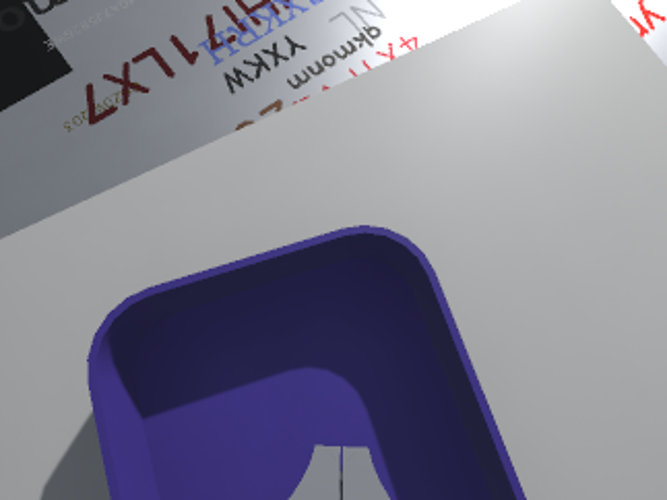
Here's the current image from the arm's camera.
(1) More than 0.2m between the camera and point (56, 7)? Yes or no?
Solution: Yes
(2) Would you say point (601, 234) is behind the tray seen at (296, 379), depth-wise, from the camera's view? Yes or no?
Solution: Yes
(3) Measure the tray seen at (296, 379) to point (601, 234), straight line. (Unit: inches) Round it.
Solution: roughly 7in
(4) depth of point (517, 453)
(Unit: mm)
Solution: Roughly 172mm.
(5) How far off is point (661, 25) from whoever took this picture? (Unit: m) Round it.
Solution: Close to 0.26m.
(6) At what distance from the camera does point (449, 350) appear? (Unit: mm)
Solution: The camera is 166mm from point (449, 350).
